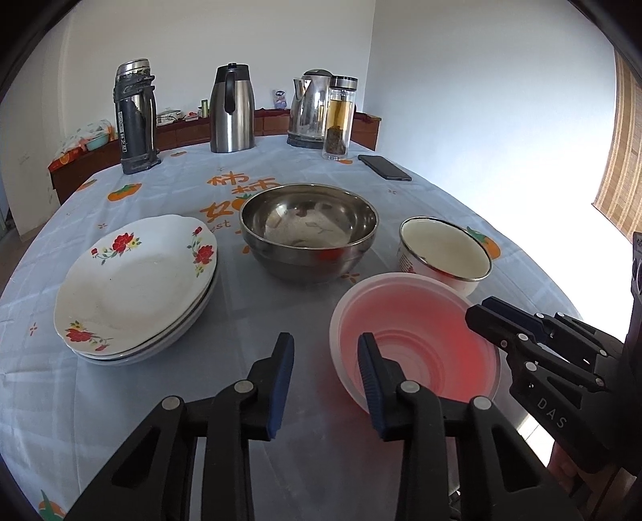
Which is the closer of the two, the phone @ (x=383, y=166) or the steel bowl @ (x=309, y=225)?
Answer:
the steel bowl
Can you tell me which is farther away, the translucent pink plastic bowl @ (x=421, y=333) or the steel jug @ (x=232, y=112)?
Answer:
the steel jug
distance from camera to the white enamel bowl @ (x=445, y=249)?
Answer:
266 millimetres
